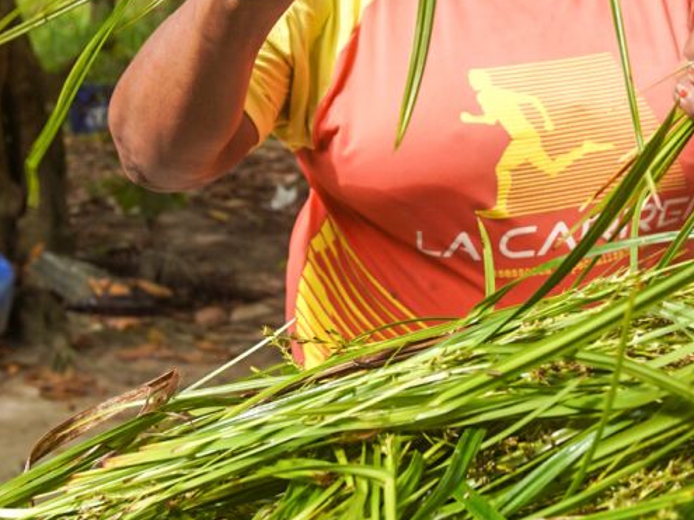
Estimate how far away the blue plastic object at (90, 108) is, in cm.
885.9
